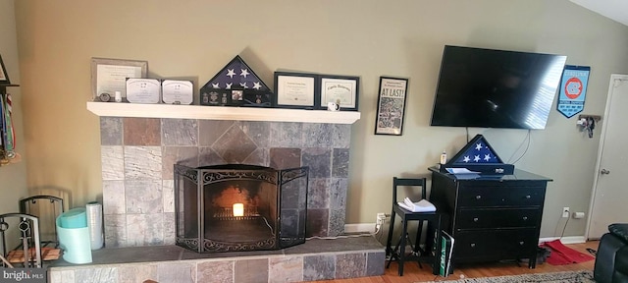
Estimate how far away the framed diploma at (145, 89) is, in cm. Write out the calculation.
Endpoints: (125, 90), (161, 90)
Actual span ≈ 26.6 cm
Apparent span = 161 - 125 = 36 px
Focal length ≈ 330 px
Distance = focal length · actual span / apparent span = 330 · 26.6 / 36 = 243.8 cm
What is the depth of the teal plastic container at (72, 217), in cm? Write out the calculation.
Endpoints: (56, 220), (87, 217)
Actual span ≈ 22.2 cm
Apparent span = √((87 - 56)² + (220 - 217)²) = 31 px
Distance = focal length · actual span / apparent span = 330 · 22.2 / 31 = 236.3 cm
